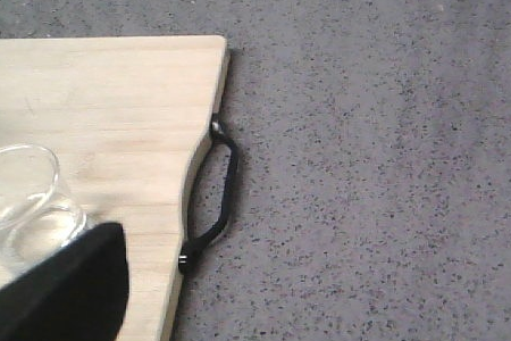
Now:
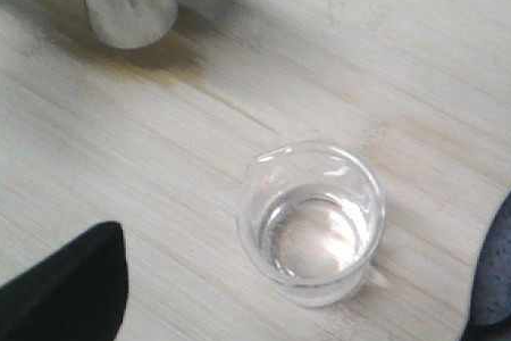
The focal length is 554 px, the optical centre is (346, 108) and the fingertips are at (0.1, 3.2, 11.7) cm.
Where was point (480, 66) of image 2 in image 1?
[153, 93]
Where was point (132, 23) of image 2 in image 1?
out of view
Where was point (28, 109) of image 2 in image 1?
out of view
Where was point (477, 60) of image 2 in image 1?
[150, 91]
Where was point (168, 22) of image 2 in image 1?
out of view
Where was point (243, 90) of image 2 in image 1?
out of view
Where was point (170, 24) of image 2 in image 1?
out of view
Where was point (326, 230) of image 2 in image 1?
[55, 228]
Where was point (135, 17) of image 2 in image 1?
out of view
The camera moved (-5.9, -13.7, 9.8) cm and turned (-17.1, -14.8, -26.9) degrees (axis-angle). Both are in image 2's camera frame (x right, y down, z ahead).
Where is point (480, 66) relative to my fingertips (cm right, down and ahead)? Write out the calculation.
Match in image 1: (153, 93)
Lens distortion: small
Without the rotation = (153, 93) rotated by (17.1, 14.8, 26.9) degrees = (358, -125)
Disparity in y = -125 - 66 = -191 px
Pixels from centre = -125 - 108 = -233 px
Depth = (focal length * move down - pixels from centre * move ahead) / disparity = (554 * (-13.7) - (-233) * 9.8) / (-191) = (-7589.8 - (-2283.4)) / (-191) = -5306.4 / (-191) = 27.8 cm
Right of the camera = (x - centre x) * depth / focal length = (480 - 346) * 27.8 / 554 = 6.7 cm
Down from the camera = (y - centre y) * depth / focal length = (66 - 108) * 27.8 / 554 = -2.1 cm
From the fingertips = (right, down, depth) - fingertips = (6.7, -2.1, 27.8) - (0.1, 3.2, 11.7) = (6.6, -5.3, 16.1) cm
Between the fingers? no
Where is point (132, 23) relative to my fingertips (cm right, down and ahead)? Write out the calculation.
Match in image 1: out of view, so can't triangulate
Depth: about 24.2 cm
Right of the camera = (x - centre x) * depth / focal length = (132 - 346) * 24.2 / 554 = -9.3 cm
Down from the camera = (y - centre y) * depth / focal length = (23 - 108) * 24.2 / 554 = -3.7 cm
From the fingertips = (right, down, depth) - fingertips = (-9.3, -3.7, 24.2) - (0.1, 3.2, 11.7) = (-9.4, -6.9, 12.5) cm
Between the fingers? no
